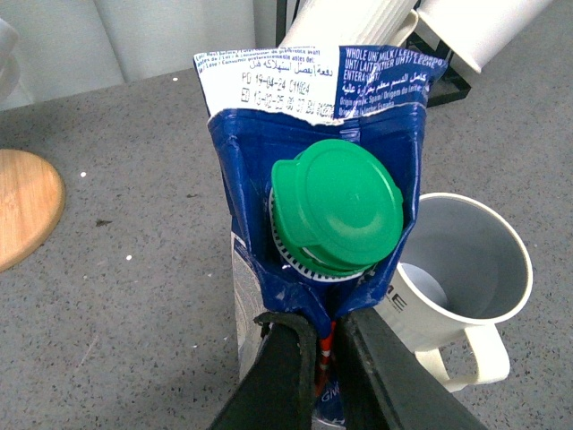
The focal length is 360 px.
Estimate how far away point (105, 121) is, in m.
0.378
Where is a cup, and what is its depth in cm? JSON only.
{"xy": [466, 260], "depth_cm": 24.6}
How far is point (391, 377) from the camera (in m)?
0.063
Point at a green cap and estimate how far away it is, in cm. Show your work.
Pixel: (339, 209)
Edges: (273, 240), (394, 182)
Apparent size = √((394 − 273)² + (240 − 182)²) = 134 px
Physical size ≈ 3.1 cm
Depth = focal length × physical size ÷ apparent size = 360 × 3.1 ÷ 134 = 8.3 cm
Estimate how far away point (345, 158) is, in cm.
8.1
